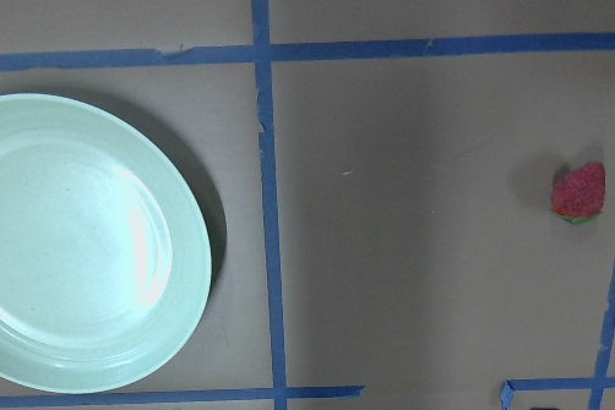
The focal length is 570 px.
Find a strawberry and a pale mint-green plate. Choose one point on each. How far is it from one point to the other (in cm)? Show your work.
Strawberry: pixel (578, 193), depth ≈ 34.6 cm
Pale mint-green plate: pixel (61, 249), depth ≈ 38.0 cm
Offset across the image ≈ 32.9 cm
Depth offset = 38.0 − 34.6 = 3.4 cm
Total distance = √(offset across the image² + depth offset²) = √(32.9² + 3.4²) = 33.1 cm
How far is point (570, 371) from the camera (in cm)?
42.5
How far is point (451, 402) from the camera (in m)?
0.434
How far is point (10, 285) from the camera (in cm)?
38.8
